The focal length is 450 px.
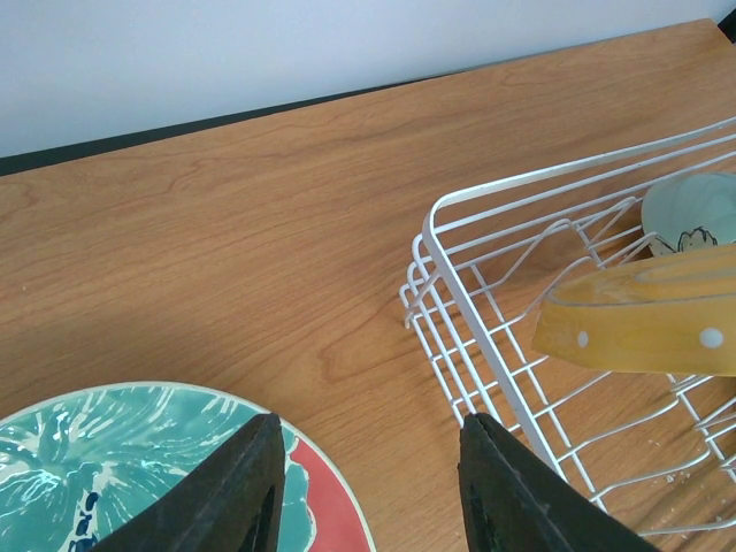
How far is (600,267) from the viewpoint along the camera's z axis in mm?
382

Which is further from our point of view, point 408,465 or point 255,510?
point 408,465

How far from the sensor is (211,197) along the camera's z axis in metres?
0.316

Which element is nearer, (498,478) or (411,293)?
(498,478)

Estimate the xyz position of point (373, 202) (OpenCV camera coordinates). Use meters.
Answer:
(0.007, -0.058, 0.350)

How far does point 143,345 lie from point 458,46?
1.199ft

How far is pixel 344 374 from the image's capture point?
0.965ft

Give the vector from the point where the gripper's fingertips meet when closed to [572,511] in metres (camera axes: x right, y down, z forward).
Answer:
(0.025, -0.006, -0.039)

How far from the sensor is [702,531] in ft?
1.044

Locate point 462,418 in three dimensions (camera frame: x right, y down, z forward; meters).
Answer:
(0.067, 0.095, 0.303)

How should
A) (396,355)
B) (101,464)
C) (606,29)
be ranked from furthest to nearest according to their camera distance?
(606,29)
(396,355)
(101,464)

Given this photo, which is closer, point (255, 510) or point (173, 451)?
point (255, 510)

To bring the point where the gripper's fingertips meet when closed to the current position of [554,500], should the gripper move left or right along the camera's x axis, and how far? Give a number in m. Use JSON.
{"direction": "right", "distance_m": 0.024}

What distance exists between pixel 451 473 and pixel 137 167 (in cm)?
29.4

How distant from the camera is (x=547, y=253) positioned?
1.233 ft

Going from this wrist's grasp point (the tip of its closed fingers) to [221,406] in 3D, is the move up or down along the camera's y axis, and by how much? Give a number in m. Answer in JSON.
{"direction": "down", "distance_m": 0.026}

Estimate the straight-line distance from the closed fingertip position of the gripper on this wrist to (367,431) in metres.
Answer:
0.199

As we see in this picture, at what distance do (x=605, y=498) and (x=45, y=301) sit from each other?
1.260ft

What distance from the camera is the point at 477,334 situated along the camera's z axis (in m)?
0.199

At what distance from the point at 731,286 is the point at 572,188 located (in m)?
0.265

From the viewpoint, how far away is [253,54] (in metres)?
0.316

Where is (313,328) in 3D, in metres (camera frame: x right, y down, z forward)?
(-0.034, 0.034, 0.300)

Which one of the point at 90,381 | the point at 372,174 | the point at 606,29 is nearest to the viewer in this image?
the point at 90,381

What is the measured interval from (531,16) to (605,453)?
0.386 m

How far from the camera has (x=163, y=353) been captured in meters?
0.270

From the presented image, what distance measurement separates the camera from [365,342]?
12.04 inches
